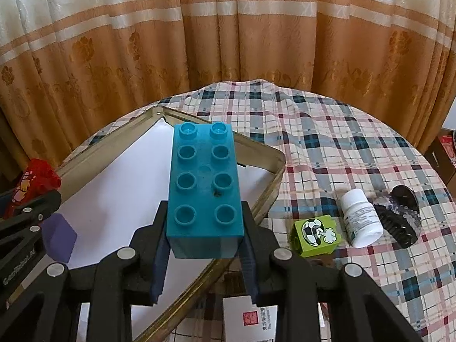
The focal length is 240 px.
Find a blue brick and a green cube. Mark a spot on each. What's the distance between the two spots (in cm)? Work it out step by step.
Blue brick: at (204, 214), depth: about 9.6 cm
Green cube: at (312, 237), depth: about 18.1 cm
Offset in the image plane: about 10.8 cm
Depth offset = 18.1 - 9.6 = 8.5 cm
Distance = sqrt(offset in the image plane^2 + depth offset^2) = sqrt(10.8^2 + 8.5^2) = 13.7 cm
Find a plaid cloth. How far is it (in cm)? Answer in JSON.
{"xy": [336, 149], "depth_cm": 29.2}
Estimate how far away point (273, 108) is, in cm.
37.0
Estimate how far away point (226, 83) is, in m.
0.438
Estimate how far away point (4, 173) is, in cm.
104.3
